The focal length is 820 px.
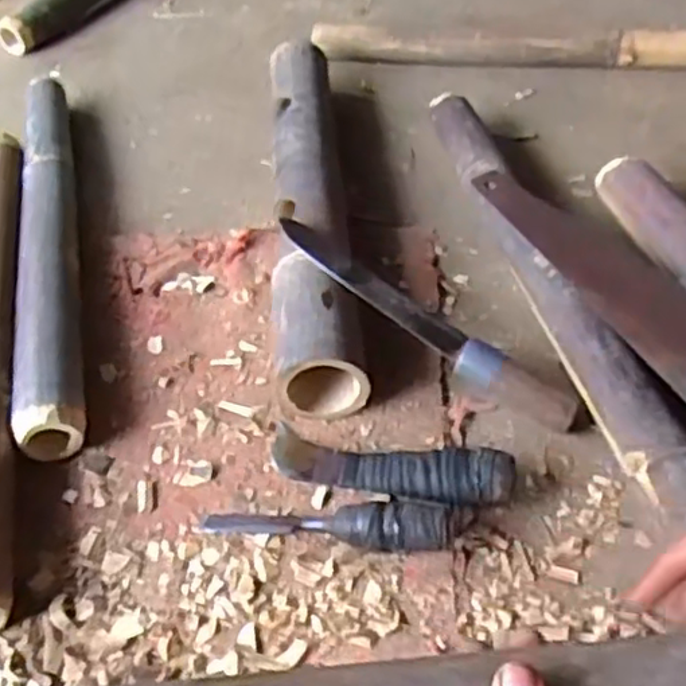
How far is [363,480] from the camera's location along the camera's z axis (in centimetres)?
66.8

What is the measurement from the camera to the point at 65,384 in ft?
2.295

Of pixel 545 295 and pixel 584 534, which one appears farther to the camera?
pixel 545 295

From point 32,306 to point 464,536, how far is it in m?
0.443

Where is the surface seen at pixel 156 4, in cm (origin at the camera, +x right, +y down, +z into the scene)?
(-30.9, -56.2, 132.0)

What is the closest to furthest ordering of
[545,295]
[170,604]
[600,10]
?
[170,604] → [545,295] → [600,10]

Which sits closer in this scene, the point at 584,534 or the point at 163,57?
the point at 584,534

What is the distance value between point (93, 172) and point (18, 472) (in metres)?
0.507

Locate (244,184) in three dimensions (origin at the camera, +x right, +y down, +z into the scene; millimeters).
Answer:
(-121, -193, 989)

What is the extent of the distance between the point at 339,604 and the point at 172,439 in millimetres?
210

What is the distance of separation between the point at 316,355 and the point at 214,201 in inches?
14.53

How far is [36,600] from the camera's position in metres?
0.622

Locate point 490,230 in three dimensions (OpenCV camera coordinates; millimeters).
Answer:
(152, -117, 853)

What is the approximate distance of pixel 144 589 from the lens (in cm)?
62.7

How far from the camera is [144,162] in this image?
1036 millimetres

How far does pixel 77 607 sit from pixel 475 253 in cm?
50.6

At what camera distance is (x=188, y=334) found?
0.807m

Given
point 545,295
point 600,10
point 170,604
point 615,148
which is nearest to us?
point 170,604

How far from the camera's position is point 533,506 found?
0.664 meters

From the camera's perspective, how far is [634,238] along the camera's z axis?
2.574ft

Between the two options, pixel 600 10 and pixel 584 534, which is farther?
pixel 600 10

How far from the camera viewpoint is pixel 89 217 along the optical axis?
3.170 ft

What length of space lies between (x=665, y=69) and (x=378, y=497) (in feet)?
2.309
